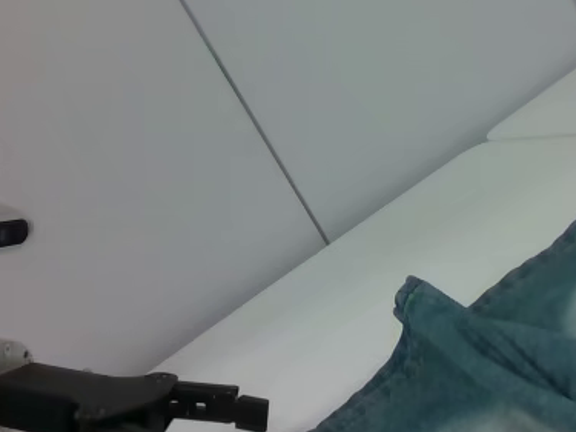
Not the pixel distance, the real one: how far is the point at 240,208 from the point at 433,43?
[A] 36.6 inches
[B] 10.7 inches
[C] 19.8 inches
B
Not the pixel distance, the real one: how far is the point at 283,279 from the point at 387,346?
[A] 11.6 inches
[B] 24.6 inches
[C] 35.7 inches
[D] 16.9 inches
A
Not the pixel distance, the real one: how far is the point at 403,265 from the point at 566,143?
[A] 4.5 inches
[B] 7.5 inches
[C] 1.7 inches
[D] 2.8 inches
B
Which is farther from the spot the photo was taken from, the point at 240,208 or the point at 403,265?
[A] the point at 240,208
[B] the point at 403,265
A
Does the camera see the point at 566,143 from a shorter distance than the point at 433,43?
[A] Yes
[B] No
A
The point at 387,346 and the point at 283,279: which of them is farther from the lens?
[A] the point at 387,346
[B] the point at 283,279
B
